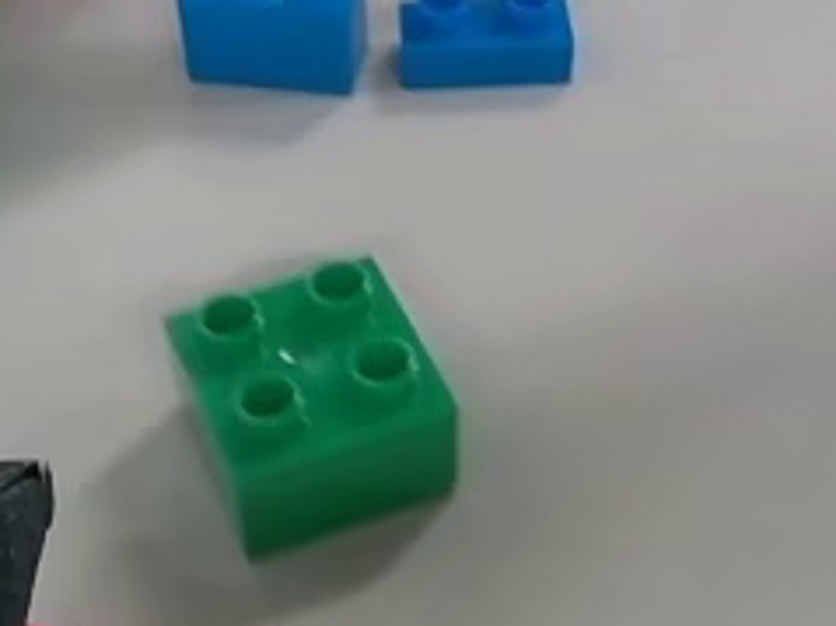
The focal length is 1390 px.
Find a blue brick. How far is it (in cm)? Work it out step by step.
Pixel: (459, 40)
Edge pixels: (404, 34), (571, 34)
Size in pixels = 571 - 404 = 167 px
Actual size ≈ 3.1 cm
Distance from the camera = focal length * actual size / size in pixels = 1390 * 3.1 / 167 = 25.8 cm
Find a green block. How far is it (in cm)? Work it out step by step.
Pixel: (320, 393)
Edge pixels: (283, 282), (361, 518)
Size in pixels = sqrt((361 - 283)^2 + (518 - 282)^2) = 249 px
Actual size ≈ 3.6 cm
Distance from the camera = focal length * actual size / size in pixels = 1390 * 3.6 / 249 = 20.1 cm
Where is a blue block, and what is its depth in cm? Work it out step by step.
Pixel: (271, 22)
Edge pixels: (181, 7), (366, 24)
Size in pixels = sqrt((366 - 181)^2 + (24 - 7)^2) = 186 px
Actual size ≈ 3.4 cm
Distance from the camera = focal length * actual size / size in pixels = 1390 * 3.4 / 186 = 25.4 cm
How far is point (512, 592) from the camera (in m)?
0.193
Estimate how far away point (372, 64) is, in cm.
27.1
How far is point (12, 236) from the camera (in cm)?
24.3
